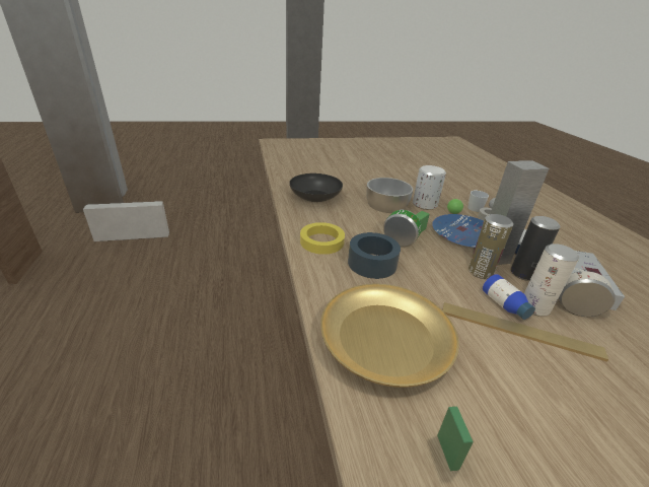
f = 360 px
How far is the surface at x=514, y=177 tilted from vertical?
About 1°
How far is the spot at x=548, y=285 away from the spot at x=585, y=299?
About 3.6 inches
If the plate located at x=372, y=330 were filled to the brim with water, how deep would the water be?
About 1.0 inches
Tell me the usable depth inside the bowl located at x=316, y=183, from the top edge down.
About 1.6 inches
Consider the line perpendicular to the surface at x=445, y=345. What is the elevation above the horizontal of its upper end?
About 58°
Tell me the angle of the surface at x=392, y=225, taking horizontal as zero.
About 90°
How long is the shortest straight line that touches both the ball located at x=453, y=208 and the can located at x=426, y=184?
About 1.1 inches
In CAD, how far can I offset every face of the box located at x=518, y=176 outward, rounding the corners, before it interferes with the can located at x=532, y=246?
About 0.5 inches
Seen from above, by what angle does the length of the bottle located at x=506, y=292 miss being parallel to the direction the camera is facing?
About 25°
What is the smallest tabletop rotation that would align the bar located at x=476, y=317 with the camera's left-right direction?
About 22°
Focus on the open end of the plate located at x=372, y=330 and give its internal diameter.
About 8.6 inches
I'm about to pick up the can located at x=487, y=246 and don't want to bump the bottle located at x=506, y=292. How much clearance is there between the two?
About 1.2 inches
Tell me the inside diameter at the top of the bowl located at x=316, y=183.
About 6.1 inches
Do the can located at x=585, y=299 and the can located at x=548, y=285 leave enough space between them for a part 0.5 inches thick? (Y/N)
N
